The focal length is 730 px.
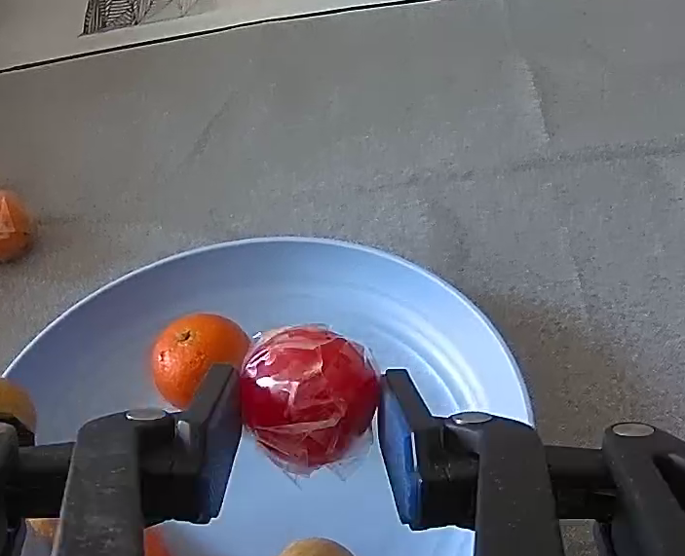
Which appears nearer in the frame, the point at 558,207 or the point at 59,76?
the point at 558,207

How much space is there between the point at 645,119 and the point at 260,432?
0.950 feet

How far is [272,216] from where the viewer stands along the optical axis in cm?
34.9

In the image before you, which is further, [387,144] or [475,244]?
[387,144]

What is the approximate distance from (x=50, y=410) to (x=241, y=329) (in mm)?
83

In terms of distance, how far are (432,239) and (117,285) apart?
5.31 inches

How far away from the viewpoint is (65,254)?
1.173ft

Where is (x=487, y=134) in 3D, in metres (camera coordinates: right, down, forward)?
(0.074, -0.072, 0.361)

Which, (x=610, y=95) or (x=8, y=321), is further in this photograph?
(x=610, y=95)

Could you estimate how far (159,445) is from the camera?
10.4cm

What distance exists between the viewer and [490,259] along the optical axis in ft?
0.985

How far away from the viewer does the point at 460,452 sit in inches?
4.10

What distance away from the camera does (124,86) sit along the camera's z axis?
0.478 meters

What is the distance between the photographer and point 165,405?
271mm

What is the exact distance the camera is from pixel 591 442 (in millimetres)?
229

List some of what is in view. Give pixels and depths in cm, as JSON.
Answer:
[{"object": "red wrapped fruit", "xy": [311, 405], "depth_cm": 13.7}, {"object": "light blue plate", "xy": [416, 311], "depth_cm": 26.3}]

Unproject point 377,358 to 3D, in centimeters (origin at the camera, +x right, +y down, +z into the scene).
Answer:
(1.3, 3.0, 26.7)
